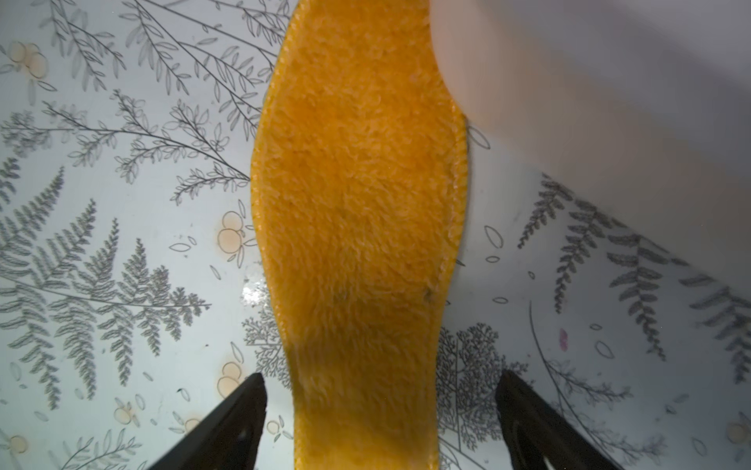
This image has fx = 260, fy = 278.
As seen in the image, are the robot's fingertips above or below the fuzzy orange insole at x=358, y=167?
below

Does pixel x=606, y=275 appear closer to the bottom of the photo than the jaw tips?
no

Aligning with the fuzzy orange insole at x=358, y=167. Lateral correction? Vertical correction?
left 0.8 centimeters / up 6.6 centimeters

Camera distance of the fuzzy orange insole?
9.6 centimeters

